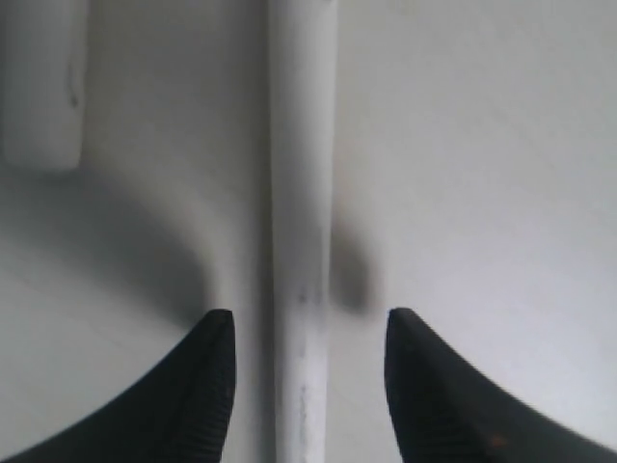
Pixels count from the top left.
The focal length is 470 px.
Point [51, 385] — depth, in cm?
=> The depth is 12.9 centimeters.
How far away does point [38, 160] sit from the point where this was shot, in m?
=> Estimated at 0.107 meters.
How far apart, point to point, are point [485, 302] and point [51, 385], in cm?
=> approx 11.9 centimeters
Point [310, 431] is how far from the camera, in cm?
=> Point [310, 431] sits about 13.7 centimeters away.
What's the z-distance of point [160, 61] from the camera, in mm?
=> Point [160, 61] sits about 102 millimeters away.
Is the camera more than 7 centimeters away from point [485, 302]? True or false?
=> True
